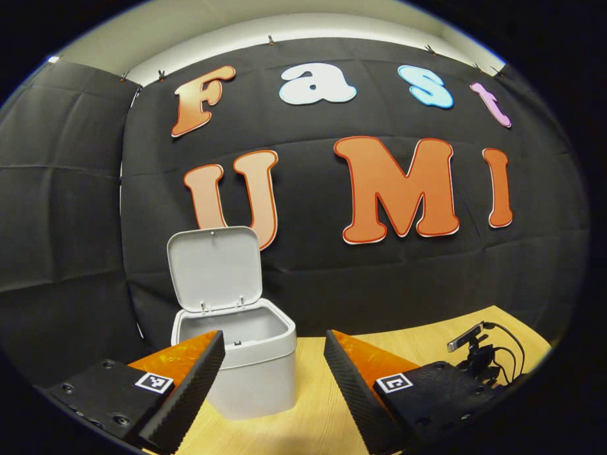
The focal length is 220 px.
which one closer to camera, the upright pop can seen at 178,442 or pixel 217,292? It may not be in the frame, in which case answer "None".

None

Where in the image do you see a white garbage bin, and how far from the camera (in inches)? It may not be in the frame, in which case answer "None".

251,373, 11.3 inches

